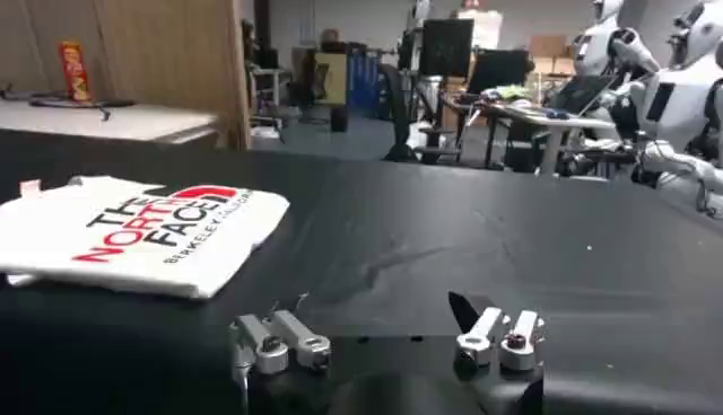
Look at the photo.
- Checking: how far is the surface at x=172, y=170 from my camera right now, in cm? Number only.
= 66
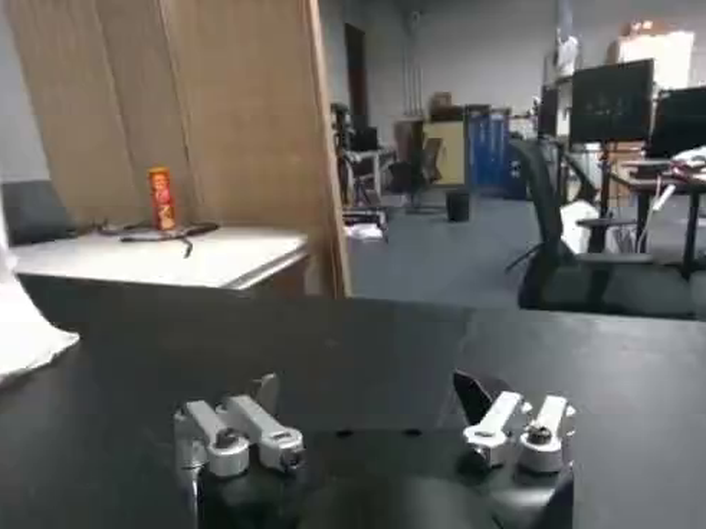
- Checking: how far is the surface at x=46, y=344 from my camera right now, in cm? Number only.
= 63
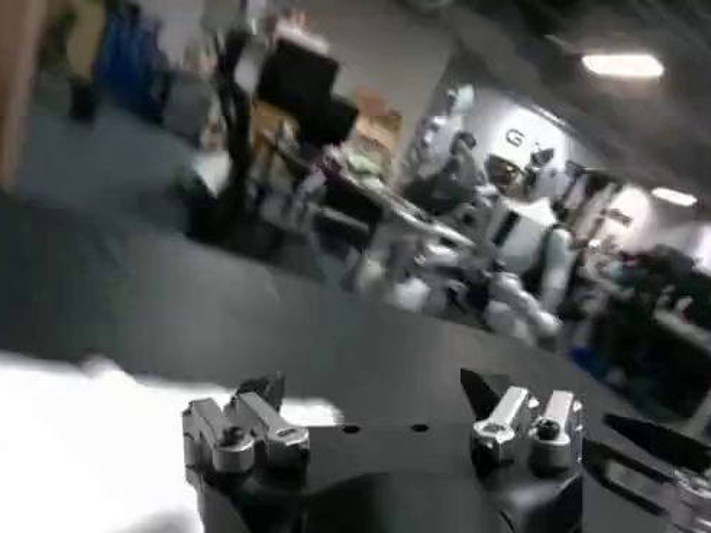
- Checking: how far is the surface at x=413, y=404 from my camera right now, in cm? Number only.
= 45
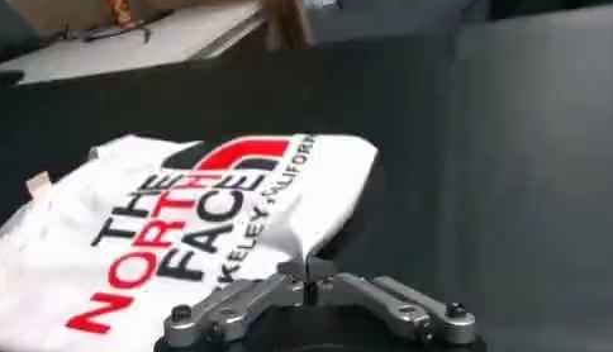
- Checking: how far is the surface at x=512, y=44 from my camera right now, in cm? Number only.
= 46
